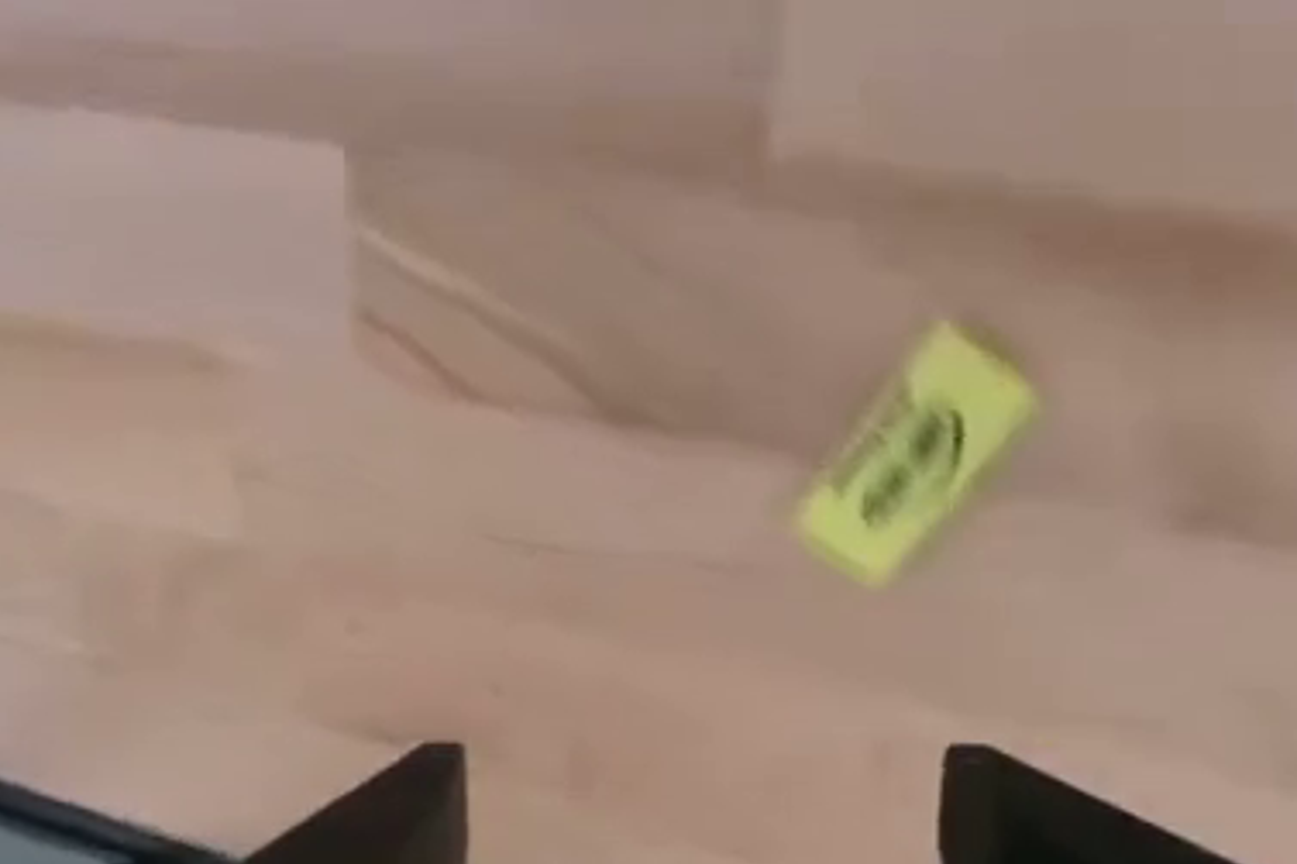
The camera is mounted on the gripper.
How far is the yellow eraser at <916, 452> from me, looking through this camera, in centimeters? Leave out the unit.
19.4
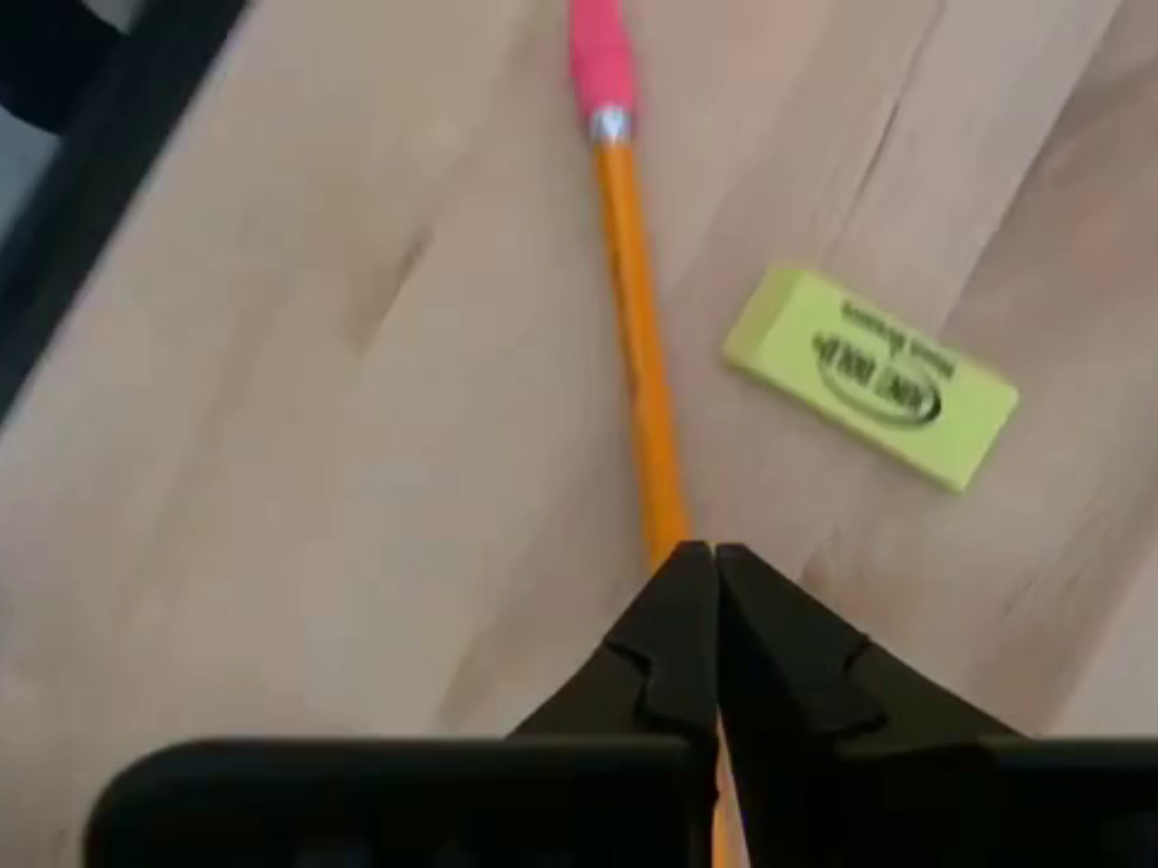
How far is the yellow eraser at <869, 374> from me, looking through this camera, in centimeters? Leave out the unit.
13.8
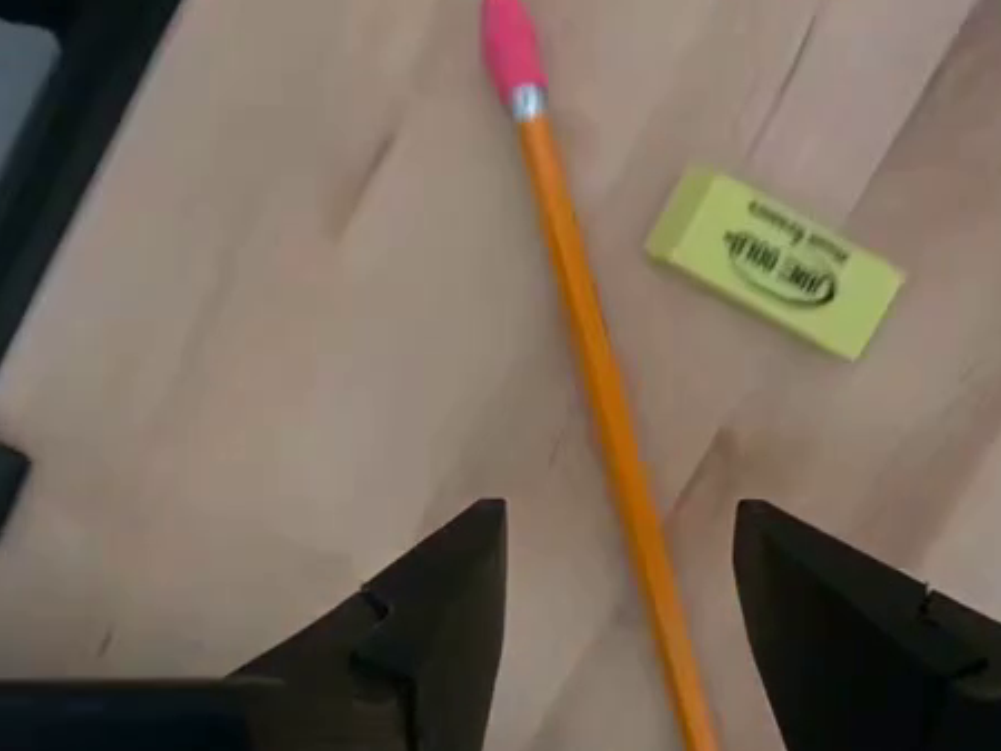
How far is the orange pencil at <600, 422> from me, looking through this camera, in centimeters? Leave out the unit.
15.2
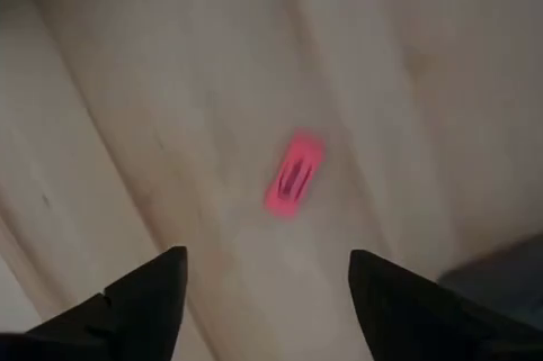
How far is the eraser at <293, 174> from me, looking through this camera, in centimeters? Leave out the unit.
23.3
